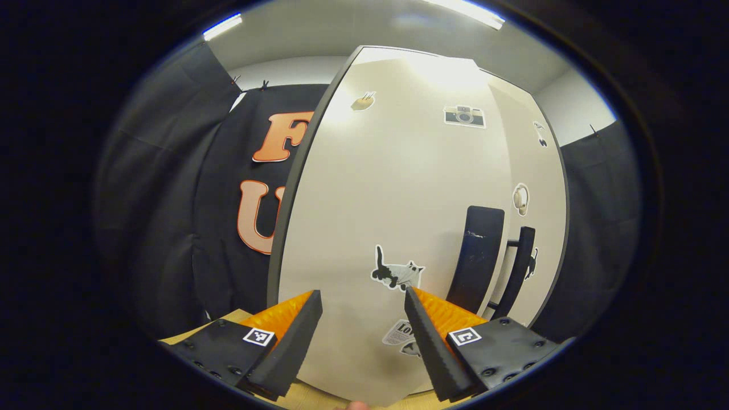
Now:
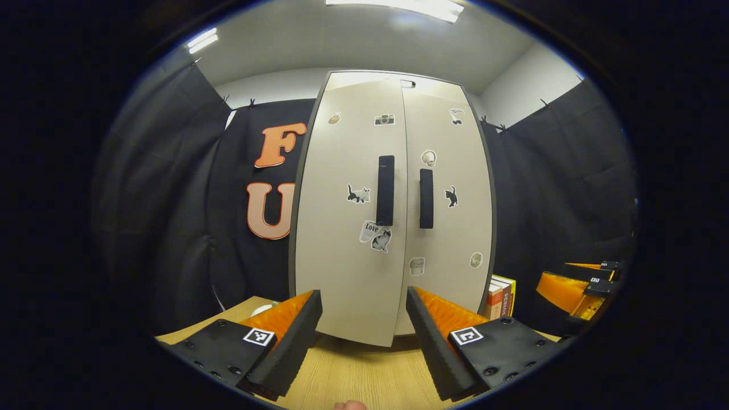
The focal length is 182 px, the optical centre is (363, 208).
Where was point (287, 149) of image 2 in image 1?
[294, 142]
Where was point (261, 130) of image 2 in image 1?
[269, 116]
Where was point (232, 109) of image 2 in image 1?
[242, 91]
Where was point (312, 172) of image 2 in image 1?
[309, 197]
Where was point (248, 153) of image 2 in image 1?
[249, 143]
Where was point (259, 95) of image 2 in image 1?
[275, 78]
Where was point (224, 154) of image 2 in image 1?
[222, 141]
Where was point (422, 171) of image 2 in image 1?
[522, 235]
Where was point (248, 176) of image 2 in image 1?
[244, 170]
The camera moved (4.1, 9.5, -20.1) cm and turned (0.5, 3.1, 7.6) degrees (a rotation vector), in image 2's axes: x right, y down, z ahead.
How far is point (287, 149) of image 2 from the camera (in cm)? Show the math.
Match in image 1: (294, 142)
Lens distortion: too large to triangulate
Depth by eye ≈ 93.3 cm
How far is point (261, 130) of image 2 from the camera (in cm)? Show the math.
Match in image 1: (269, 116)
Lens distortion: too large to triangulate
Depth by eye ≈ 95.1 cm
